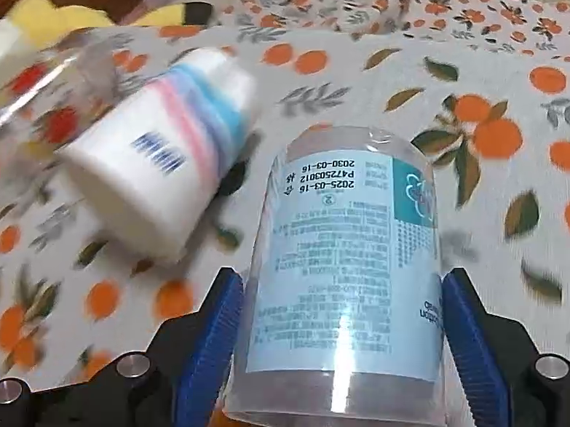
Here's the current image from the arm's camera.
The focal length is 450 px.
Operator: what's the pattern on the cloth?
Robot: It has orange fruits and green and grey leaves on a whitish background.
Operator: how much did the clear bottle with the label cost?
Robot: Can't tell from a photo.
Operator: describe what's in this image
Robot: A clear bottle-like container with a light blue label sits between two black and blue gripper fingers over a patterned cloth, with a white paper-cup-like item with pink and blue stripes lying to the left.
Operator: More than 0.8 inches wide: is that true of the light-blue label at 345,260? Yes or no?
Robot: Yes.
